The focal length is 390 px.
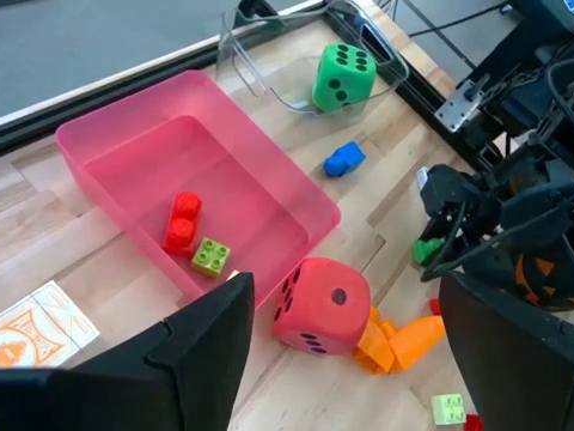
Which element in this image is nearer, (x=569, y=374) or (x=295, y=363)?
(x=569, y=374)

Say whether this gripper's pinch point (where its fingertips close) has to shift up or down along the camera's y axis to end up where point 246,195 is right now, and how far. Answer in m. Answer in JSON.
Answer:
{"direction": "up", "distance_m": 0.045}

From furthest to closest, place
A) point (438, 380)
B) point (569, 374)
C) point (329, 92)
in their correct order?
point (329, 92) → point (438, 380) → point (569, 374)

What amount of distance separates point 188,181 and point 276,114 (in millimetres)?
183

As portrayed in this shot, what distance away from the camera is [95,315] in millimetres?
378

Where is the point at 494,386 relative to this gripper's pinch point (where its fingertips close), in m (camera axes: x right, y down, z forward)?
(0.025, 0.016, -0.031)

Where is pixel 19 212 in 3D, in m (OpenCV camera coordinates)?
(-0.260, -0.003, 0.395)

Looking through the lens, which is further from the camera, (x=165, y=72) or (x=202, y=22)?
(x=202, y=22)

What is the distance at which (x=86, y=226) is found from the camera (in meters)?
0.411

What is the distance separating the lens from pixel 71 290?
38.0cm

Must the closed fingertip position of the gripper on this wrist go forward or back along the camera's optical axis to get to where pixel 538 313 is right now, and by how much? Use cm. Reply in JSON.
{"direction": "back", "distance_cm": 3.4}

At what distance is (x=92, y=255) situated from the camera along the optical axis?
1.313 feet

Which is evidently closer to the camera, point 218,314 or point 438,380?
point 218,314

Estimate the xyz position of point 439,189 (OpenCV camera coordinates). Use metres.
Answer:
(0.180, -0.030, 0.444)

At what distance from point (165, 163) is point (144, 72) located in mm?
130

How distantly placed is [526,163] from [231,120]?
0.341 meters

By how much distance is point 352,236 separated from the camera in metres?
0.528

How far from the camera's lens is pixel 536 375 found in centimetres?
6.4

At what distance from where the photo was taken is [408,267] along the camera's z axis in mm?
539

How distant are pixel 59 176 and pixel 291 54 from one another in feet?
1.342

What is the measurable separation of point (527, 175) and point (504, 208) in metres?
0.048

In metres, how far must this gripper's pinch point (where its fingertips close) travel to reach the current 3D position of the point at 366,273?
0.414

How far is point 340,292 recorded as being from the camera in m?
0.391

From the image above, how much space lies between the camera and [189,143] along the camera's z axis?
19.69 inches

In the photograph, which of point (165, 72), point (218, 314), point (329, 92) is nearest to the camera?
point (218, 314)

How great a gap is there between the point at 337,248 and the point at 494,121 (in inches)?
14.96

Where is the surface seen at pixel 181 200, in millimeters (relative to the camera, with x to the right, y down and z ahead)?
(-112, -16, 421)
